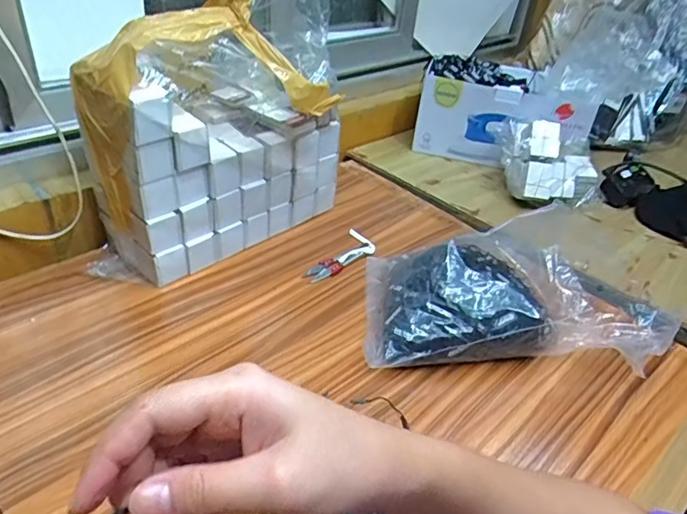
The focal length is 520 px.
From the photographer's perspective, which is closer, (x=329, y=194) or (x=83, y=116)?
(x=83, y=116)

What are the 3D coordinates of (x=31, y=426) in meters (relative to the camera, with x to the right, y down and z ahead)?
(-0.262, 0.143, 0.442)

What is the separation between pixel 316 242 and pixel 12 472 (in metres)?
0.407

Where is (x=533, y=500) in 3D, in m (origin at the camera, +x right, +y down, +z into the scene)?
(0.101, 0.129, 0.279)

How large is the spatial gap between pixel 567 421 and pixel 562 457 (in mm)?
40

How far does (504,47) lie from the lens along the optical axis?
48.03 inches

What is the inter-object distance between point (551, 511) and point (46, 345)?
0.466 meters

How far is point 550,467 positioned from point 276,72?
44.3cm

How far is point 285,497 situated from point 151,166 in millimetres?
403

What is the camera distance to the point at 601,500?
32.1 cm

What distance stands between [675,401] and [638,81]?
0.572 m

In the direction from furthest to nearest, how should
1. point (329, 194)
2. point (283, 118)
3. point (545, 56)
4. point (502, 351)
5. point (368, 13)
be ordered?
point (545, 56)
point (368, 13)
point (329, 194)
point (283, 118)
point (502, 351)

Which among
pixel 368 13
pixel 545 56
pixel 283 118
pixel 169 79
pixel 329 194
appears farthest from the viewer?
pixel 545 56

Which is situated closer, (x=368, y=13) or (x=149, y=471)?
(x=149, y=471)

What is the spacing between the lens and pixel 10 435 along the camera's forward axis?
432 millimetres

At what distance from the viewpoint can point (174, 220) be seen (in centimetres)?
56.3

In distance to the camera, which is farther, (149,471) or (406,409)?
(406,409)

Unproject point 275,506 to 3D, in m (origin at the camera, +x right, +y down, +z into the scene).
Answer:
(-0.025, 0.092, 0.193)

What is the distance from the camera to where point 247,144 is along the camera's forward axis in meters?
0.593

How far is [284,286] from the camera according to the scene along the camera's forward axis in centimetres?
61.2

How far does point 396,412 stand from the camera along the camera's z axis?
48.3 centimetres

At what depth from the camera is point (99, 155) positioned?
0.545 m

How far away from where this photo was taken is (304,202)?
69.9 cm
